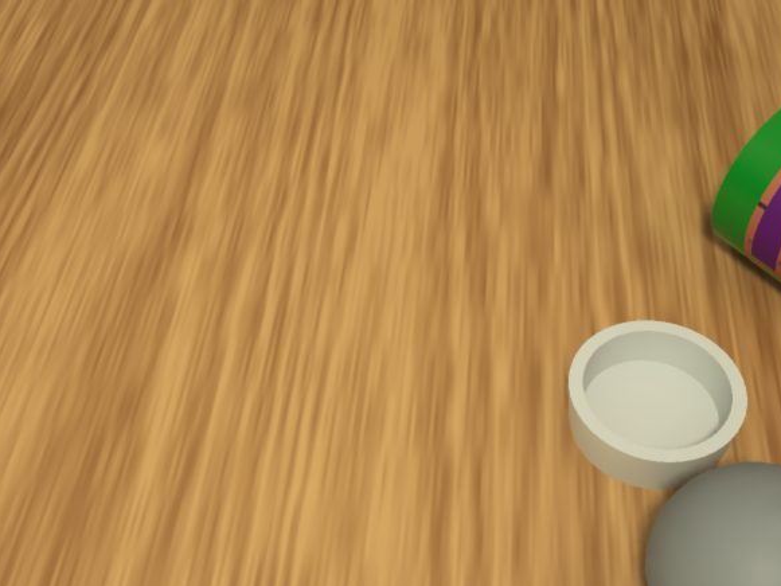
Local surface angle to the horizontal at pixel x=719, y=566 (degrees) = 38
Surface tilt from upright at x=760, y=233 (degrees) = 2
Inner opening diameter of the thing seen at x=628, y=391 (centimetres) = 4.6
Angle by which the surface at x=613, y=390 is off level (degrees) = 0
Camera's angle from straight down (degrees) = 42
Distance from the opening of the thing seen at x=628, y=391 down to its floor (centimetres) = 1.4
